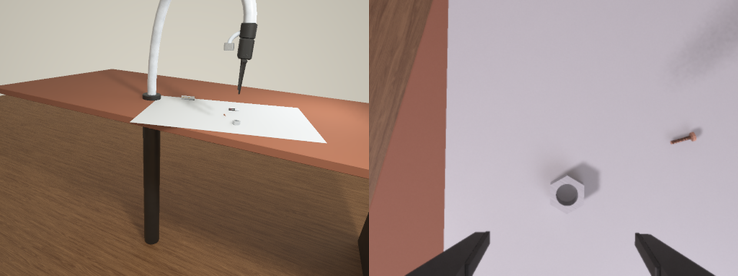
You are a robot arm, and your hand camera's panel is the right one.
**Question:** At what distance from the camera does the nut at x=569, y=204 appear?
(A) 45cm (B) 25cm
**Answer:** (B) 25cm

**Question:** At what distance from the camera does the bolt at x=690, y=137 appear?
(A) 25cm (B) 9cm (C) 15cm
**Answer:** (A) 25cm

**Question:** At what distance from the camera does the spot at x=469, y=208 appear?
(A) 46cm (B) 8cm (C) 26cm (D) 15cm
**Answer:** (C) 26cm

**Question:** At what distance from the camera does the spot at x=595, y=171 appear?
(A) 26cm (B) 36cm (C) 13cm (D) 18cm
**Answer:** (A) 26cm

**Question:** At what distance from the camera does the spot at x=679, y=143 appear?
(A) 83cm (B) 25cm (C) 46cm
**Answer:** (B) 25cm

